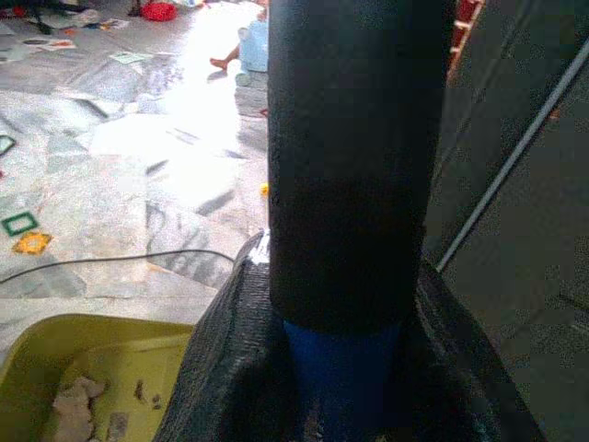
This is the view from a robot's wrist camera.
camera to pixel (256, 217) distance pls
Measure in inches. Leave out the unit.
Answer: 47.1
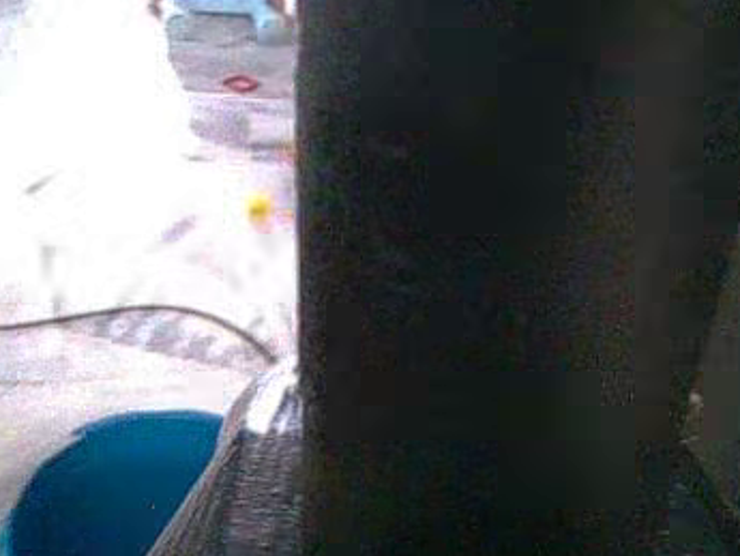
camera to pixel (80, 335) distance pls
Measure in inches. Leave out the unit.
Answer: 50.1
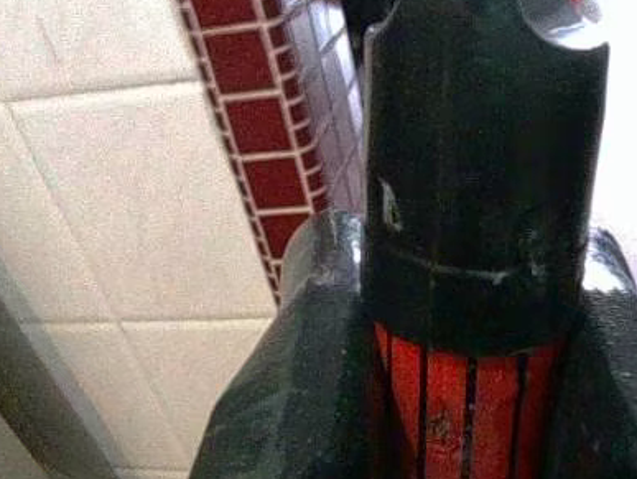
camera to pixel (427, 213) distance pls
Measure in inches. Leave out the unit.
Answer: 2.4
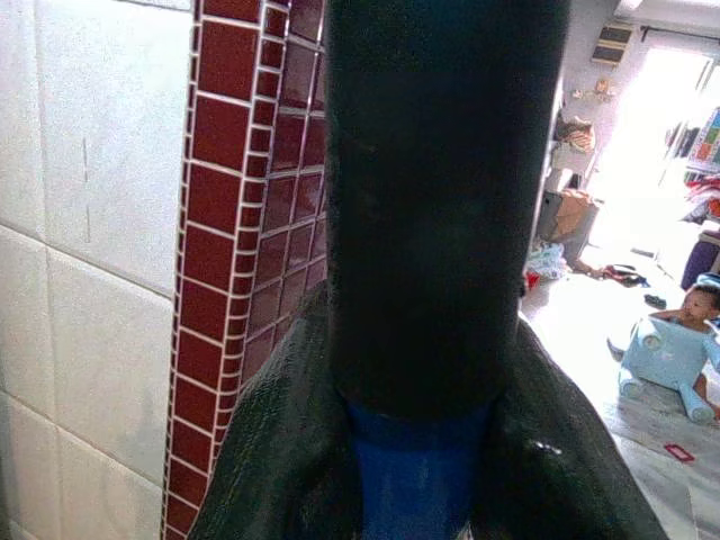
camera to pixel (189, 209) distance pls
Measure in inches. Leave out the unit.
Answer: 12.9
